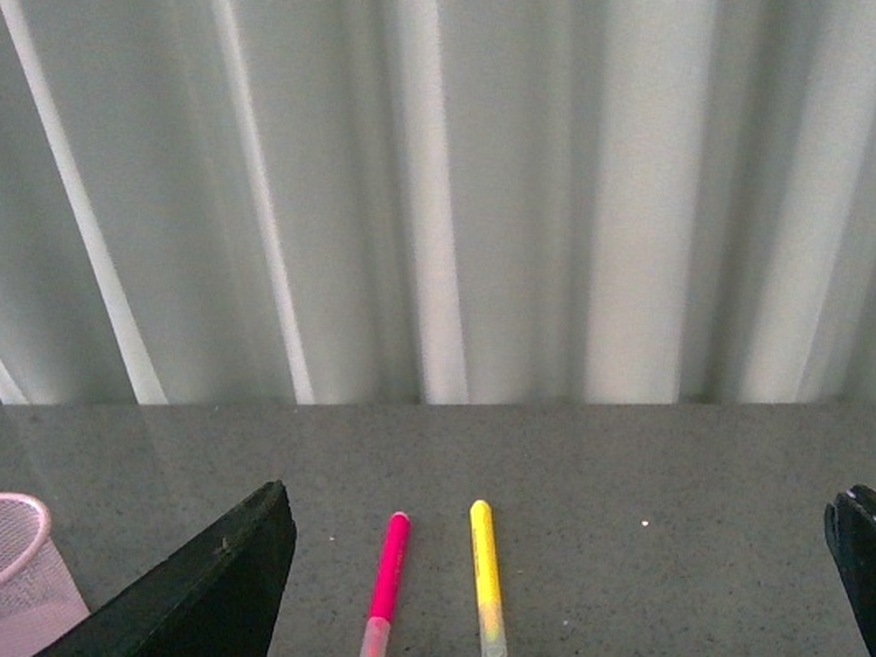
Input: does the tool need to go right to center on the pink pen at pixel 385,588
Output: No.
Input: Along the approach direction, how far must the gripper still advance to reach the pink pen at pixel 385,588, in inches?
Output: 8.9 inches.
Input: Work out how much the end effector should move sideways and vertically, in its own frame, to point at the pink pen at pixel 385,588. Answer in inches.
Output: Left 3.3 inches, down 11.1 inches.
